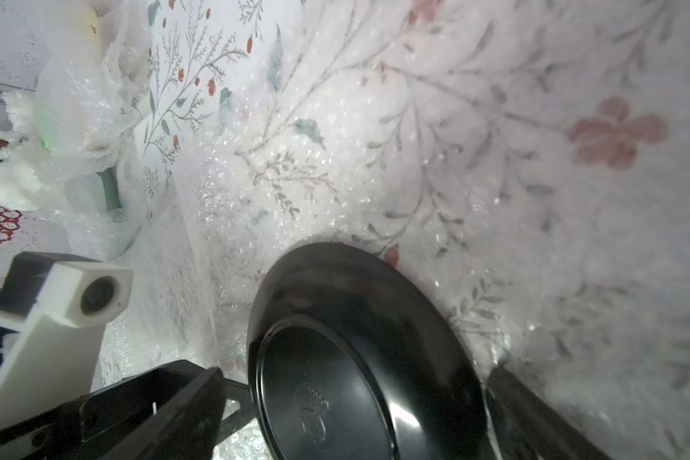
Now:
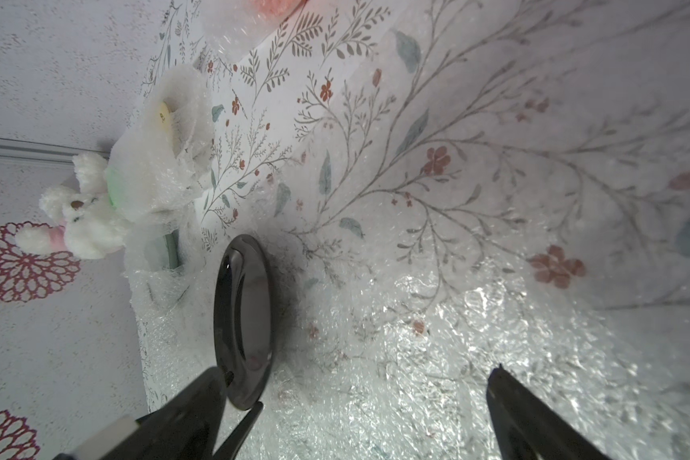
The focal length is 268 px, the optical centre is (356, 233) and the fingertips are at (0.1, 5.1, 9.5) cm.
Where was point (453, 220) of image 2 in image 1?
[447, 91]
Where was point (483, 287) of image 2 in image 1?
[487, 187]
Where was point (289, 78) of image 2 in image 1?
out of view
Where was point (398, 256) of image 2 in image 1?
[367, 161]
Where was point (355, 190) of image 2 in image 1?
[313, 76]
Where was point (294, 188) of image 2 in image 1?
[238, 91]
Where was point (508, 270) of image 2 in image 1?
[527, 153]
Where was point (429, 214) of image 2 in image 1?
[412, 89]
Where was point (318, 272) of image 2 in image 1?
[267, 201]
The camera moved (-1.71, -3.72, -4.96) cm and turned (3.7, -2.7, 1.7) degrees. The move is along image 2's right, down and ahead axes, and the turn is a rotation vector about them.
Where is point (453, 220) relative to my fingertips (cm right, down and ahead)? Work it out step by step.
In image 1: (447, 91)
Lens distortion: small
Corrected for the turn = (447, 91) rotated by (-3.7, 2.7, -1.7) degrees = (454, 108)
Parallax in y = 108 - 220 = -112 px
Pixels from centre = 108 - 233 = -125 px
Depth = (focal length · move down - pixels from centre · move ahead) / parallax = (268 · (-3.72) - (-125) · (-4.96)) / (-112) = (-996.96 - 620) / (-112) = -1616.96 / (-112) = 14.4 cm
Right of the camera = (x - centre x) · depth / focal length = (453 - 356) · 14.4 / 268 = 5.2 cm
Down from the camera = (y - centre y) · depth / focal length = (220 - 233) · 14.4 / 268 = -0.7 cm
From the fingertips = (right, down, depth) - fingertips = (5.2, -0.7, 14.4) - (0.1, 5.1, 9.5) = (5.1, -5.8, 4.9) cm
Between the fingers? no
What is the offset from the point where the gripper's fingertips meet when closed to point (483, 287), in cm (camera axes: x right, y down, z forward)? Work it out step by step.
In image 1: (487, 187)
Lens distortion: small
Corrected for the turn = (487, 187) rotated by (-3.7, 2.7, -1.7) degrees = (500, 200)
Parallax in y = 200 - 287 = -87 px
Pixels from centre = 200 - 233 = -33 px
Depth = (focal length · move down - pixels from centre · move ahead) / parallax = (268 · (-3.72) - (-33) · (-4.96)) / (-87) = (-996.96 - 163.68) / (-87) = -1160.64 / (-87) = 13.3 cm
Right of the camera ≈ 6.3 cm
Down from the camera ≈ 2.5 cm
From the fingertips = (right, down, depth) - fingertips = (6.3, 2.5, 13.3) - (0.1, 5.1, 9.5) = (6.2, -2.6, 3.8) cm
Between the fingers? no
